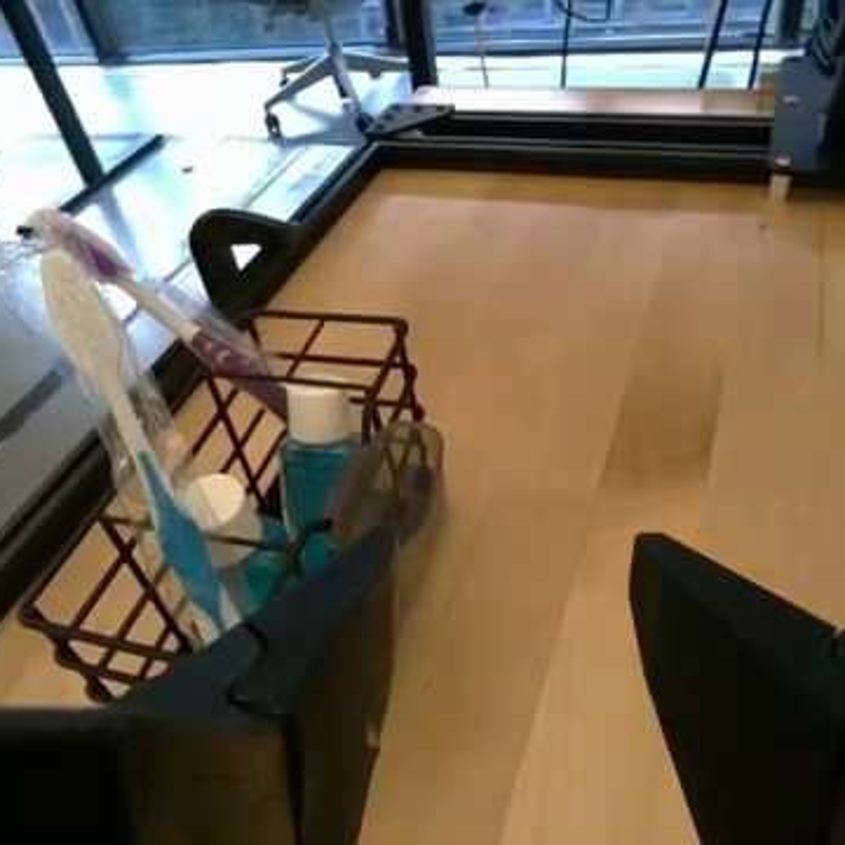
| the blue-and-white toothbrush at (90, 332) lateral side vs the fingertips | left |
| the white cap at (320, 426) fingertip range | 17.6 cm |
| forward distance from the gripper tips along the approach axis to the blue-and-white toothbrush at (90, 332) | 8.8 cm |
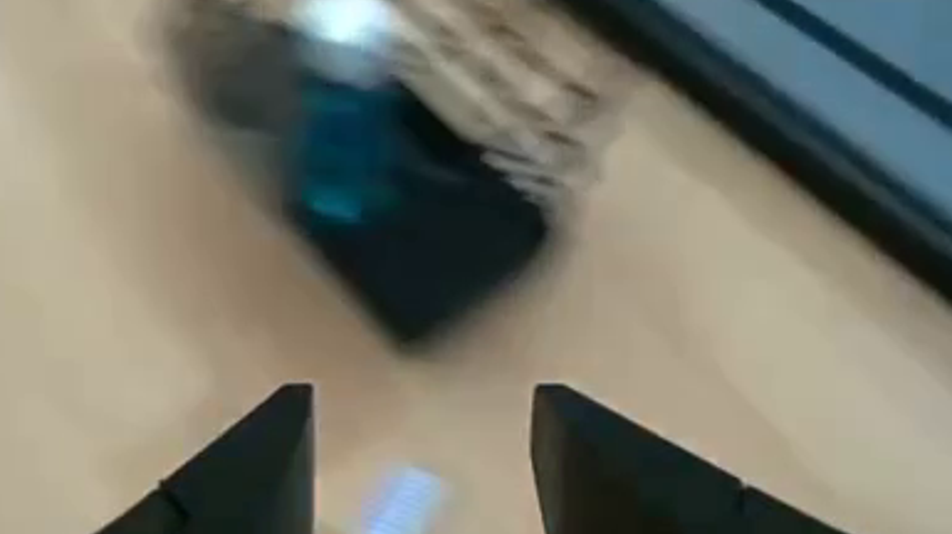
| the white cap at (342, 16) lateral side vs the fingertips | left |
| forward distance from the gripper tips along the approach axis to the white cap at (342, 16) | 14.9 cm |
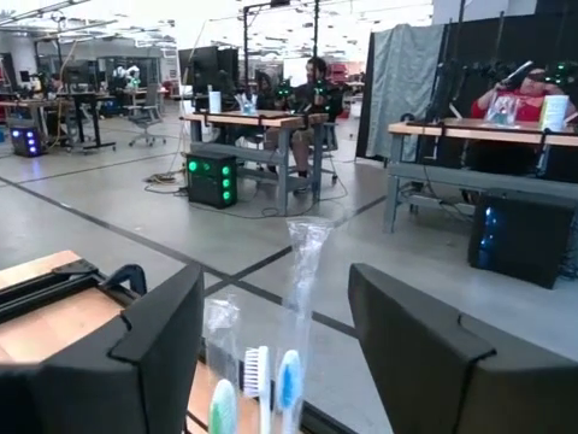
| forward distance from the gripper tips along the approach axis to the toothbrush at (255, 356) | 11.0 cm |
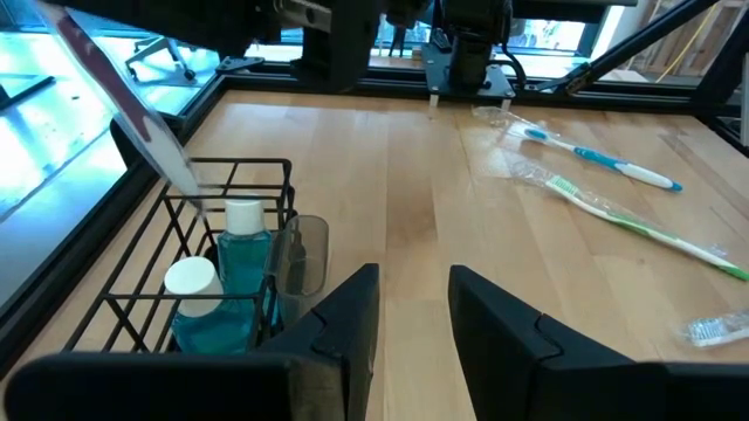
| forward distance from the gripper tips along the approach axis to the blue toothbrush at (536, 135) | 40.0 cm |
